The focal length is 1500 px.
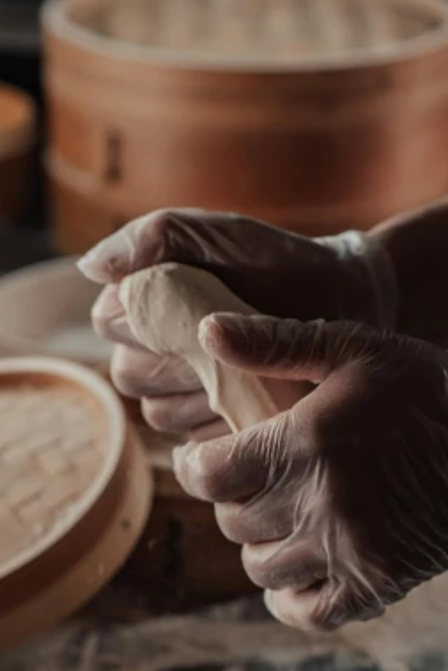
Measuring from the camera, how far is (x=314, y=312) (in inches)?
57.1

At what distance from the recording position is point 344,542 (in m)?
1.16

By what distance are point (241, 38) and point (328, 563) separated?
145 centimetres

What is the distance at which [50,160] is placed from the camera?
2.55 m

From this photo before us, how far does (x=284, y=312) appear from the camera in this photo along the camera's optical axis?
1.45 m

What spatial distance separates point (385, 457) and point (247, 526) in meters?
0.14

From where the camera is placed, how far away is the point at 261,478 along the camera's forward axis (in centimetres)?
118

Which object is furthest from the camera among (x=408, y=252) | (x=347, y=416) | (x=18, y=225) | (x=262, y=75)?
(x=18, y=225)

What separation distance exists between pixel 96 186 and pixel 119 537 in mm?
984

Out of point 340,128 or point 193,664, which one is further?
point 340,128

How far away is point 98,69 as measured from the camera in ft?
7.50

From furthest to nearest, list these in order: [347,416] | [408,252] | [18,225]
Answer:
[18,225] > [408,252] > [347,416]

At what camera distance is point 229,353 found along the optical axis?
1188mm

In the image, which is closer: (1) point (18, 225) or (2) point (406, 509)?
(2) point (406, 509)

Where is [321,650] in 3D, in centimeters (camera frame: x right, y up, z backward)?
(10, -34, -158)

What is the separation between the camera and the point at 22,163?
8.82 ft

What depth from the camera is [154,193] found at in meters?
2.32

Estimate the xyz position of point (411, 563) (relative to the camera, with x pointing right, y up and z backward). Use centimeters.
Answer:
(15, -18, -119)

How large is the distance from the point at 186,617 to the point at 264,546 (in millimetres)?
438

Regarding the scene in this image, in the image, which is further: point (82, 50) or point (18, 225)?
point (18, 225)

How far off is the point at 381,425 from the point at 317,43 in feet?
4.62

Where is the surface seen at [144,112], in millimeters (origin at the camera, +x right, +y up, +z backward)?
(-119, 333, -2264)

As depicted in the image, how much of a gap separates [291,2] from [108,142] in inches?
21.6
